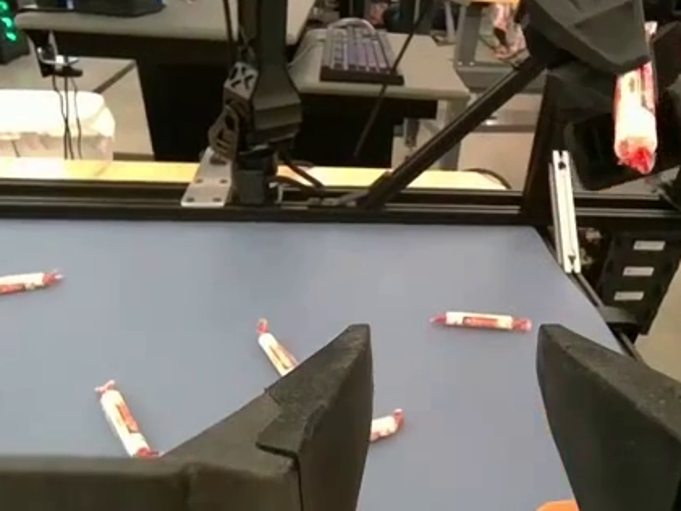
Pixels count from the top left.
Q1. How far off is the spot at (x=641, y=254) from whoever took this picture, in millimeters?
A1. ~687 mm

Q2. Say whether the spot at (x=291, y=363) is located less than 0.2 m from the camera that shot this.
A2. no

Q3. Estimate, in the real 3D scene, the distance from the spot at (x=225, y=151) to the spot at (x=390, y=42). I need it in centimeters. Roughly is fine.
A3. ~75 cm

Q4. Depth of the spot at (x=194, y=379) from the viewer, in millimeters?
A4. ~433 mm

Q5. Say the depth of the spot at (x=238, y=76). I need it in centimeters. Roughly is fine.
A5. ~58 cm

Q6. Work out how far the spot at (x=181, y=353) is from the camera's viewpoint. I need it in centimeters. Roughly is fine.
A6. ~46 cm

